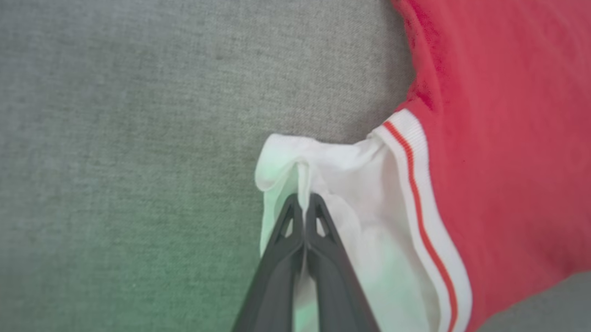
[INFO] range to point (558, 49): 0.169 metres
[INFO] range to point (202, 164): 0.109 metres
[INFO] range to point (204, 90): 0.110 metres
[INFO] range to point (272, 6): 0.119 metres
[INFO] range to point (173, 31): 0.108 metres
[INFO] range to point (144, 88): 0.105 metres
